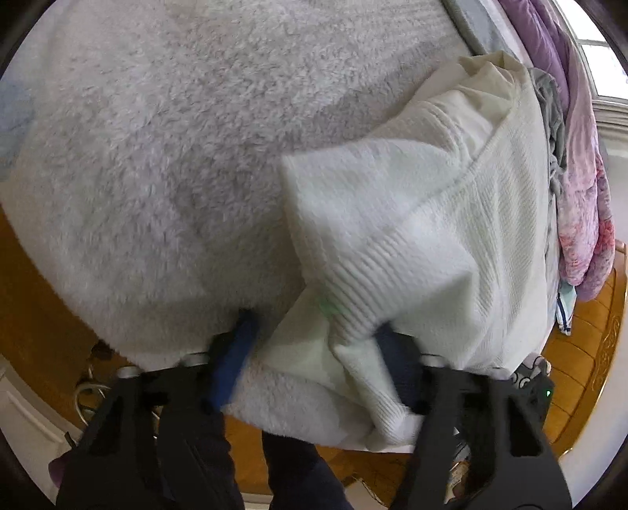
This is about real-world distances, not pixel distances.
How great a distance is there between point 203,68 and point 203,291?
4.13 inches

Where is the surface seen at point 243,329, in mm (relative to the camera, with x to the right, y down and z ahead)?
(-29, 31, 95)

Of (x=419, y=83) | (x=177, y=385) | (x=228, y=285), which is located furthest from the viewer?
(x=419, y=83)

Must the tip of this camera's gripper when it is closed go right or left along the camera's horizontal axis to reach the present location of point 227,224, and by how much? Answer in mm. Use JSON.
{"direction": "left", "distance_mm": 37}

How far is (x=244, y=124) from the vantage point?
9.2 cm

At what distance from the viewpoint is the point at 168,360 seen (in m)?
0.099

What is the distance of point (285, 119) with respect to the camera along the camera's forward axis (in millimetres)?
99

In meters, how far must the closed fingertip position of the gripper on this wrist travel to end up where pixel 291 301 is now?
0.018

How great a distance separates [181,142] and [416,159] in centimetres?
9.9

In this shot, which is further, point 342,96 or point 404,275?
point 342,96

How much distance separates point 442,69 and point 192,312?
0.251 metres

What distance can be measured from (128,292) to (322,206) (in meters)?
0.095

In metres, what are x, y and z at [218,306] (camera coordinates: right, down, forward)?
(-0.045, 0.025, 0.106)

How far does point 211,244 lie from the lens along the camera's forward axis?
9.9 centimetres

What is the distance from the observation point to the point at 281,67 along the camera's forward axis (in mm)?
90

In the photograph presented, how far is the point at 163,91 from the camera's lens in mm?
72

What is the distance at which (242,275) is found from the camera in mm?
108

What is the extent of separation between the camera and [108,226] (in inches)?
2.99

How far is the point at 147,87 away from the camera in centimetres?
6.8

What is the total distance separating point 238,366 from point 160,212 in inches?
2.82

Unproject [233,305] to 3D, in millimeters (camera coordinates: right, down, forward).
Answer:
(-38, 25, 109)

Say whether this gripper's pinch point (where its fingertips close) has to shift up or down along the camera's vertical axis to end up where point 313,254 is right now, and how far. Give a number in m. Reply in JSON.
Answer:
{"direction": "up", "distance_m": 0.035}

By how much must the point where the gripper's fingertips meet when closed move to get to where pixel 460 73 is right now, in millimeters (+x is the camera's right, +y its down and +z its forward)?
(131, -195, 6)

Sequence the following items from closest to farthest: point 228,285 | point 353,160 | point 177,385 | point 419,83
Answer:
point 177,385, point 353,160, point 228,285, point 419,83

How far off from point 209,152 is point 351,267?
7.5cm

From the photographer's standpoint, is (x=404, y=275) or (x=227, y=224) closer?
(x=404, y=275)
